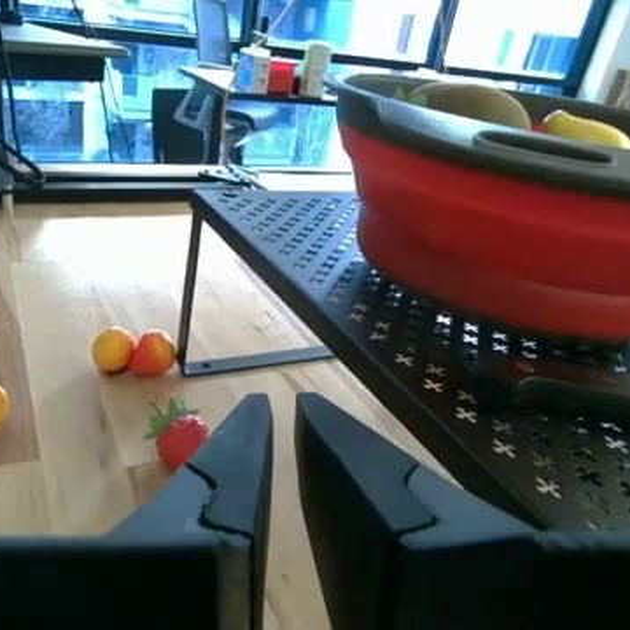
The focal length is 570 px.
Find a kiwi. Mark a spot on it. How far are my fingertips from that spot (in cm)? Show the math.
Where the fingertips would meet: pixel (292, 412), depth ≈ 10.9 cm
Kiwi: pixel (483, 104), depth ≈ 26.0 cm
Forward = object depth − fingertip depth = 26.0 − 10.9 = 15.1 cm
Right of the fingertips ≈ 10.3 cm
Down from the fingertips ≈ -11.6 cm
Distance = √(forward² + right² + down²) = √(15.1² + 10.3² + (-11.6)²) = 21.6 cm
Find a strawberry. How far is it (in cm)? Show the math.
Pixel: (181, 431)
Edges: (155, 443), (198, 412)
Span in the image = √((198 − 155)² + (443 − 412)²) = 53 px
Actual span ≈ 3.0 cm
Distance from the camera = focal length × actual span ÷ span in the image = 570 × 3.0 ÷ 53 = 32.3 cm
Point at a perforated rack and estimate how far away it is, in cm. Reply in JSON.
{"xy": [601, 473], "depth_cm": 15.6}
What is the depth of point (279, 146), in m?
3.623
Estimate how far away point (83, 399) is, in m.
0.375
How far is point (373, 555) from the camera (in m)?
0.065
